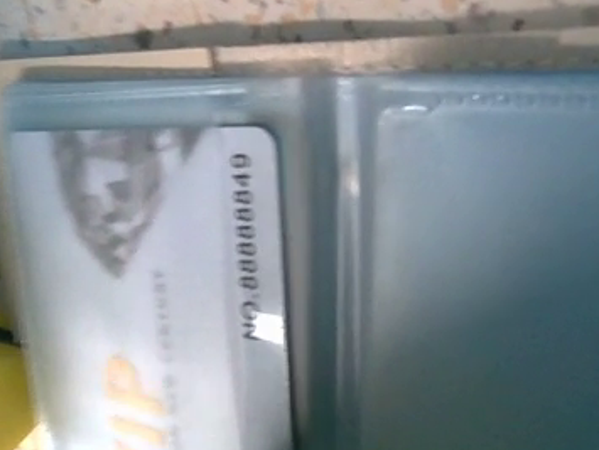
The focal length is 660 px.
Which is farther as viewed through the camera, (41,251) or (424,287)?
(41,251)

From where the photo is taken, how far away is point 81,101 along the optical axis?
98 mm

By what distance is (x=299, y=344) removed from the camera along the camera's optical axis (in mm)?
88

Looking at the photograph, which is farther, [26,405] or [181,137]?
[26,405]

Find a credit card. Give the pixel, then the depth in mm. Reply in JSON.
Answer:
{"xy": [157, 326], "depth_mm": 98}

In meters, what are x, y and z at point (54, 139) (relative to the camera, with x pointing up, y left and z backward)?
(0.013, 0.038, -0.102)

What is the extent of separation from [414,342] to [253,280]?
0.023 metres

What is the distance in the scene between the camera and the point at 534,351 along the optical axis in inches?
2.86

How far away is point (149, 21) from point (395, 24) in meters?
0.041

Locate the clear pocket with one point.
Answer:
[140,105]

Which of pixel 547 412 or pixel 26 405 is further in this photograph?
pixel 26 405

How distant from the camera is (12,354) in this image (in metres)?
0.120

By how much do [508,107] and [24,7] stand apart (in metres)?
0.088

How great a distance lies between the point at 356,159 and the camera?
0.079m

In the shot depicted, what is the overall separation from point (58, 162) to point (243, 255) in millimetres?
36

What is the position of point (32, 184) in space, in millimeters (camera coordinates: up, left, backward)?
(7, 44, -107)

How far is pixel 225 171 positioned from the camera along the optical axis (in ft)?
0.282

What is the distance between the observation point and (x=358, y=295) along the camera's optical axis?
0.272ft

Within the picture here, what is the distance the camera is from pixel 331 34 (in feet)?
0.274
